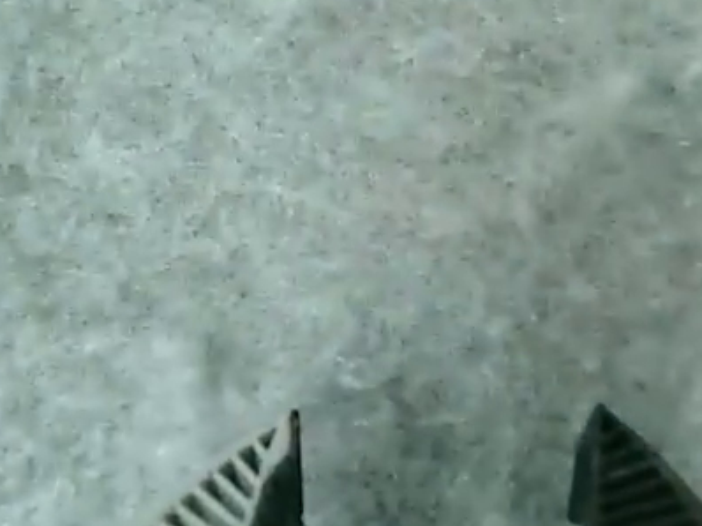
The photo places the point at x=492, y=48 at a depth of 17 cm.
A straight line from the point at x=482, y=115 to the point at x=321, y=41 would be 4 cm long.
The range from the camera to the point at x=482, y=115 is 17 cm.
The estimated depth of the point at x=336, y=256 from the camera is 16 cm.
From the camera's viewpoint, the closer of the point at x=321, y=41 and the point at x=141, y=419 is the point at x=141, y=419.
